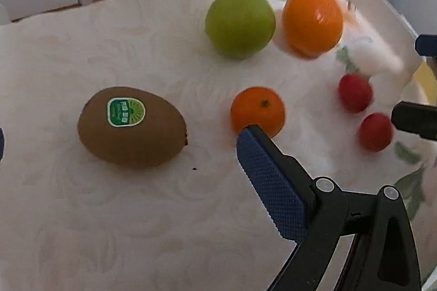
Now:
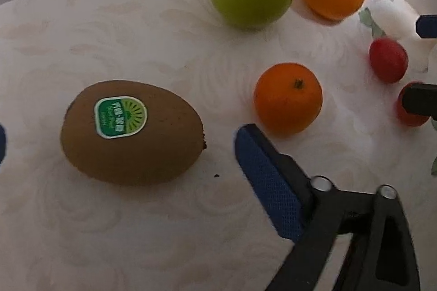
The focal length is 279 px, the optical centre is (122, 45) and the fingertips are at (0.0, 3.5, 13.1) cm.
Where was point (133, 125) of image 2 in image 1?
[135, 118]
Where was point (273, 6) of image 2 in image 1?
[254, 41]
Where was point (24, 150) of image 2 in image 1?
[45, 135]
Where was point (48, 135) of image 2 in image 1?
[64, 127]
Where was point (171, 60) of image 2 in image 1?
[168, 76]
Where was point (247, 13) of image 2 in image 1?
[233, 45]
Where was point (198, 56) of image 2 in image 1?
[190, 75]
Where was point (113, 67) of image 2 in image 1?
[122, 77]
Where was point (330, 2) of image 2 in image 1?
[307, 41]
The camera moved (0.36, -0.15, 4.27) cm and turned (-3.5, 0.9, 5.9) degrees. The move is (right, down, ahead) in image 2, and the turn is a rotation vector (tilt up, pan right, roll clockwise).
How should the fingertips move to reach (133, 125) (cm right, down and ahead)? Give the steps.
Match in image 1: (135, 118)
Lens distortion: small
Corrected for the turn = (135, 118) rotated by (3.5, -0.9, -5.9) degrees = (137, 99)
Shift in y = 99 - 125 = -26 px
Pixels from centre = 99 - 45 = 54 px
Depth = (focal length * move down - pixels from centre * move ahead) / shift = (279 * (-0.15) - 54 * 4.27) / (-26) = (-41.85 - 230.58) / (-26) = -272.43 / (-26) = 10.5 cm
Right of the camera = (x - centre x) * depth / focal length = (133 - 122) * 10.5 / 279 = 0.4 cm
Down from the camera = (y - centre y) * depth / focal length = (125 - 45) * 10.5 / 279 = 3.0 cm
Offset = (right, down, depth) - fingertips = (0.4, 3.0, 10.5) - (0.0, 3.5, 13.1) = (0.4, -0.5, -2.6) cm
Would closing now pinch that exact spot? maybe
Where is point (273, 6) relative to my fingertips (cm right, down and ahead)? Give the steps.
Match in image 1: (254, 41)
Lens distortion: too large to triangulate
Depth: about 14.3 cm
Right of the camera: about 8.7 cm
Down from the camera: about -2.3 cm
Offset = (right, down, depth) - fingertips = (8.7, -2.3, 14.3) - (0.0, 3.5, 13.1) = (8.7, -5.8, 1.2) cm
Would closing now pinch that exact spot? no
